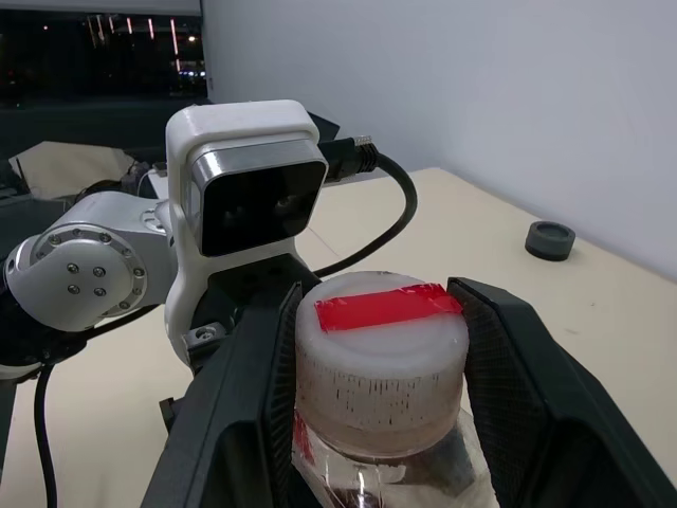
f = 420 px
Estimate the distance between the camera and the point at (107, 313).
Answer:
0.225 meters
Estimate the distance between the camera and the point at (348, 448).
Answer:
0.086 meters
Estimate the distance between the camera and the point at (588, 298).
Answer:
0.521 meters
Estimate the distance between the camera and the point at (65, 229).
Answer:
0.203 meters
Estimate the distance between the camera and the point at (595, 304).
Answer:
0.511 meters
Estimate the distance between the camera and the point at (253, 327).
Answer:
0.076 meters
